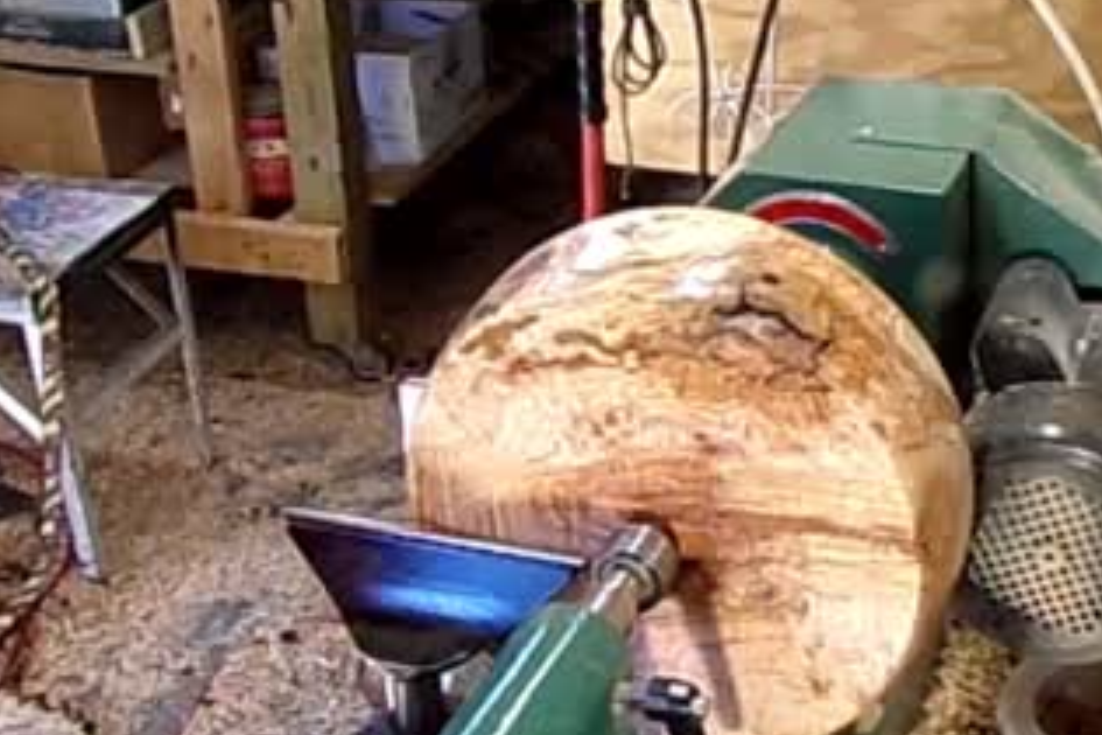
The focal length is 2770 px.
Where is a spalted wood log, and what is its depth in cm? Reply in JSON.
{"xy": [711, 456], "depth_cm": 148.8}
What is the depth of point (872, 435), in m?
1.48
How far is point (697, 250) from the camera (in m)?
1.51
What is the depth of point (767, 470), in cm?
148.9
